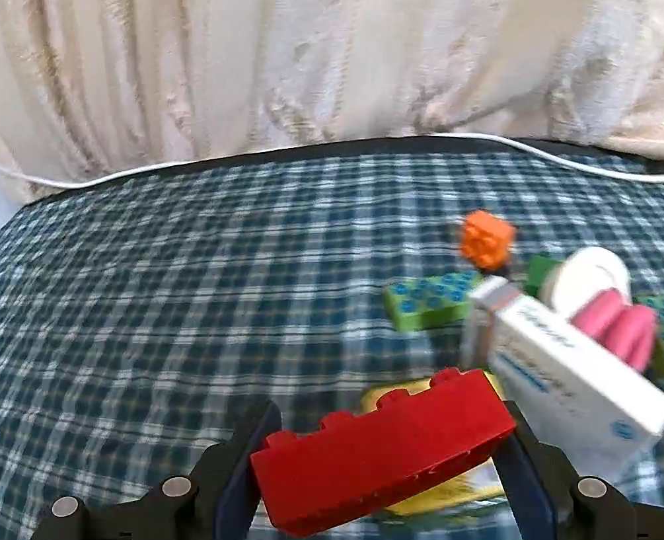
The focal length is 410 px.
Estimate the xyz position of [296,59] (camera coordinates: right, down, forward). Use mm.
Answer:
(-46, -237, 416)

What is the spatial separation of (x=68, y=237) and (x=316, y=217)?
1.002ft

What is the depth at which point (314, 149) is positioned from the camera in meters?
0.480

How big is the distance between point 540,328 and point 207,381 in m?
0.187

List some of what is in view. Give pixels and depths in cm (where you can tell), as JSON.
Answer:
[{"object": "pink roller", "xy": [613, 327], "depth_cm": 18.0}, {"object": "white medicine box", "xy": [573, 374], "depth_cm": 13.3}, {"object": "red toy brick", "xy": [382, 463], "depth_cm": 8.3}, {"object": "yellow box", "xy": [435, 496]}, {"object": "plaid tablecloth", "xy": [150, 327], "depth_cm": 27.6}, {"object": "orange brick", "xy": [487, 238], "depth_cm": 26.5}]

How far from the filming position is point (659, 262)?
0.260 metres

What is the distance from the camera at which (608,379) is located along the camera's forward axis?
125 millimetres

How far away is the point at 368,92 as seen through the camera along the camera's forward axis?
43.8 cm

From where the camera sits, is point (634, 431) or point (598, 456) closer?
point (634, 431)

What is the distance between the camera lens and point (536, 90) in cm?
38.0

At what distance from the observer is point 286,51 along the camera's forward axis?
0.406 meters

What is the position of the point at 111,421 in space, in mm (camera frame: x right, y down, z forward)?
(-140, 90, 215)

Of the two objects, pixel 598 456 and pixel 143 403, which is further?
pixel 143 403

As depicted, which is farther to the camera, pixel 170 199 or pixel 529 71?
pixel 170 199

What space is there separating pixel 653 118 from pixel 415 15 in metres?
0.322

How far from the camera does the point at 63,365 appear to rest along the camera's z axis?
0.842ft

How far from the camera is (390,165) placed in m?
0.426

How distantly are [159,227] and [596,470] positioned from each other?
406 millimetres
